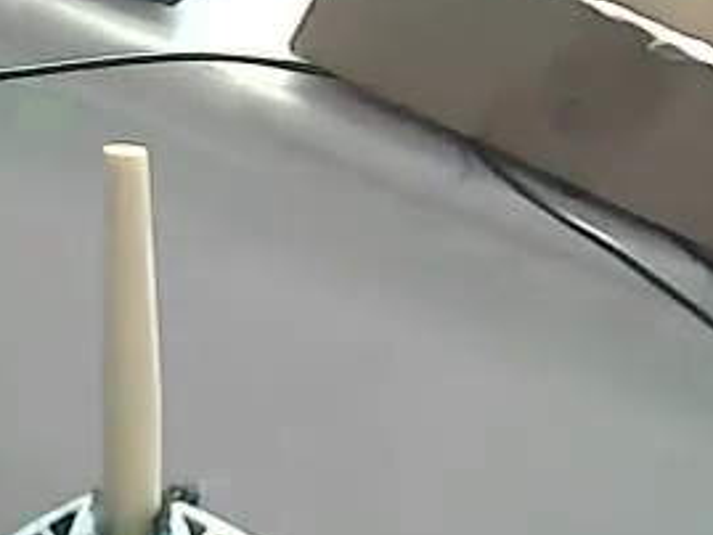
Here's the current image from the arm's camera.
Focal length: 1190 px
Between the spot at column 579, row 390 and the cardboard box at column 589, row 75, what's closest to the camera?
the cardboard box at column 589, row 75

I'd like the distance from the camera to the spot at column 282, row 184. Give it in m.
0.375 m

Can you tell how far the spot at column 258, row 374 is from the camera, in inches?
17.0 in

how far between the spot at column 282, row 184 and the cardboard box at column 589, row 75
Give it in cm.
9.4 cm

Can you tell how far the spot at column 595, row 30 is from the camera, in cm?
34.4 cm

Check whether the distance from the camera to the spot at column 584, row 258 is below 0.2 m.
no

